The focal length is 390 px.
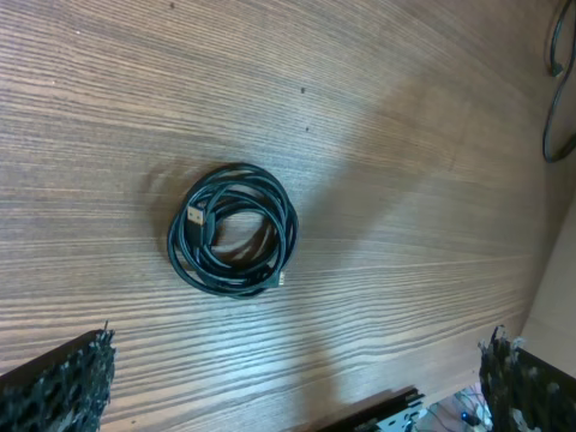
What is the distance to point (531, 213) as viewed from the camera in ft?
2.234

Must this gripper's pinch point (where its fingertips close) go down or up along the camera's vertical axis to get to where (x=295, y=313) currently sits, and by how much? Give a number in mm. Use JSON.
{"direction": "down", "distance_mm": 69}

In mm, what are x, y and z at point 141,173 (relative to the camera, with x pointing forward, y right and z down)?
(278, -103, -30)

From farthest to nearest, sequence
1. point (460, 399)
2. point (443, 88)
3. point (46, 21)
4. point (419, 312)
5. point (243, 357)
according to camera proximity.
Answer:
point (460, 399) → point (419, 312) → point (443, 88) → point (243, 357) → point (46, 21)

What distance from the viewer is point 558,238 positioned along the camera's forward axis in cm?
79.4

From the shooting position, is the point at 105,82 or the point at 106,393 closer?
the point at 106,393

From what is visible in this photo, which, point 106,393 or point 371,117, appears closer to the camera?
point 106,393

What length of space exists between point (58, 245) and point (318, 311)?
0.266m

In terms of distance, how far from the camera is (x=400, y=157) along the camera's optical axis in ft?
1.415

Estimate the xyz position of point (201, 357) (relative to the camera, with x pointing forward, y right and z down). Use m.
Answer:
(0.358, -0.079, 0.129)

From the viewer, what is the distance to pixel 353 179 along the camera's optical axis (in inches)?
15.76

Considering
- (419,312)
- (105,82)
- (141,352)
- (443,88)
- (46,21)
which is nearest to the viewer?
(46,21)

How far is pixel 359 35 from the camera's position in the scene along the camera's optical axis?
1.147 ft

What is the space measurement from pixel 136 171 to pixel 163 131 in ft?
0.111

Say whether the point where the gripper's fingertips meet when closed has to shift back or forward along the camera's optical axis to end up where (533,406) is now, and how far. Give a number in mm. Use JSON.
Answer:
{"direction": "back", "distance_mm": 21}

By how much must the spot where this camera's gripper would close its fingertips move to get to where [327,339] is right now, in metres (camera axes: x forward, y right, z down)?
(0.360, 0.043, 0.111)

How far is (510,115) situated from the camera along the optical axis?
0.542 metres

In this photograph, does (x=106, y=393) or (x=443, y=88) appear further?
(x=443, y=88)

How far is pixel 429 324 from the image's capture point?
1.921 feet

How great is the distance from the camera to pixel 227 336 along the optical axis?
14.50 inches

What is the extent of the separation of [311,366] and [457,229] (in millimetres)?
285

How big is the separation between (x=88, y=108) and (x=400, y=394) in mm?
582

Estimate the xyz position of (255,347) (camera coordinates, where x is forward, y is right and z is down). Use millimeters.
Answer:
(393, -33, 132)

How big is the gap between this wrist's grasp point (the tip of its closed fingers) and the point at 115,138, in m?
0.221

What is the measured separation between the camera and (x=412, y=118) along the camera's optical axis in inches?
16.66

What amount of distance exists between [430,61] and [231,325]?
342mm

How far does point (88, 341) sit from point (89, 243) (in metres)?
0.208
